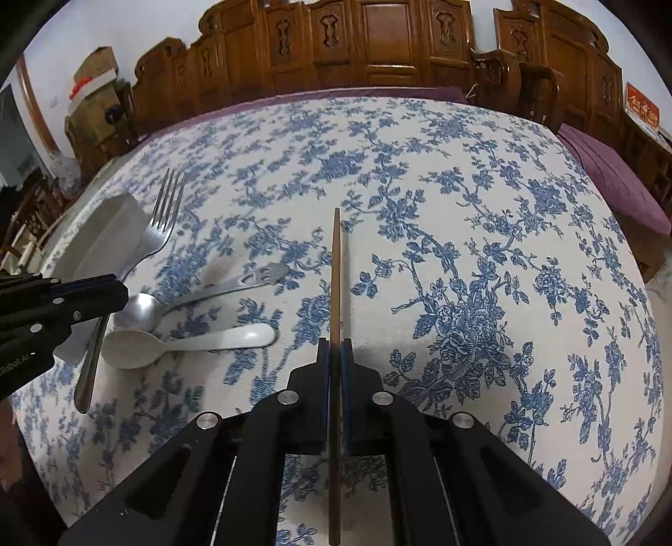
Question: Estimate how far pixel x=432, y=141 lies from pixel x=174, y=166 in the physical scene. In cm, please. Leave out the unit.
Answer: 42.6

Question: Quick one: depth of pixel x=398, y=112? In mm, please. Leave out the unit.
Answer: 341

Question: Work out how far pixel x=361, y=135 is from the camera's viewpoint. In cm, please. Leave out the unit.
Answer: 29.9

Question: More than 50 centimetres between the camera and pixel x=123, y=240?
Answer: Nope.

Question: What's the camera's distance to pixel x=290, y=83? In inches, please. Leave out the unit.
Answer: 35.8

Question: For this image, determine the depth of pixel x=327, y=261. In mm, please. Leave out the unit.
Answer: 183

